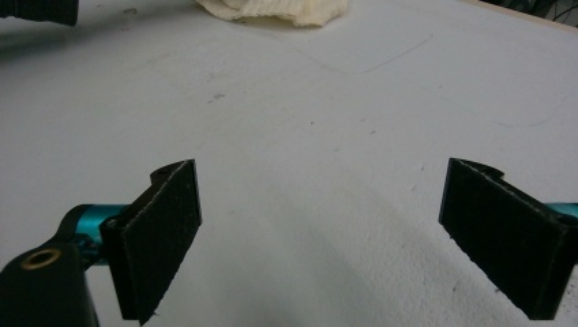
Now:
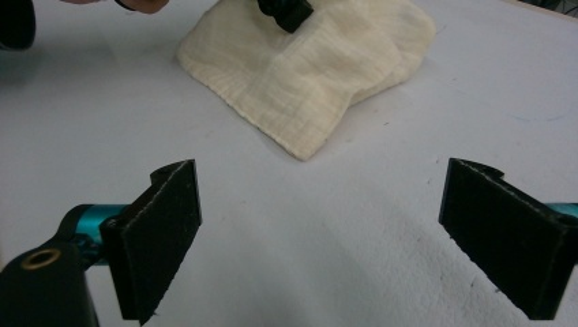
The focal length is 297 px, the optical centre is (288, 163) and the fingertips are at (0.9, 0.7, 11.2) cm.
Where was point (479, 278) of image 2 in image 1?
[462, 282]
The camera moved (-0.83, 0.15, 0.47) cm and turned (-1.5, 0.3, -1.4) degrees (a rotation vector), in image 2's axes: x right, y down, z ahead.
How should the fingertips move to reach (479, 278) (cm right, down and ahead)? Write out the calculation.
Same point in image 1: (462, 282)
Lens distortion: small
Corrected for the turn = (462, 282) rotated by (1.5, -0.3, 1.4) degrees = (455, 277)
Disparity in x = 455 − 479 = -24 px
Pixels from centre = 455 − 288 = 167 px
Depth = (focal length × move right − pixels from centre × move ahead) / disparity = (297 × (-0.83) − 167 × 0.47) / (-24) = (-246.51 − 78.49) / (-24) = -325 / (-24) = 13.5 cm
Right of the camera = (x − centre x) × depth / focal length = (479 − 288) × 13.5 / 297 = 8.7 cm
Down from the camera = (y − centre y) × depth / focal length = (278 − 163) × 13.5 / 297 = 5.2 cm
From the fingertips = (right, down, depth) − fingertips = (8.7, 5.2, 13.5) − (0.9, 0.7, 11.2) = (7.8, 4.5, 2.3) cm
Between the fingers? no
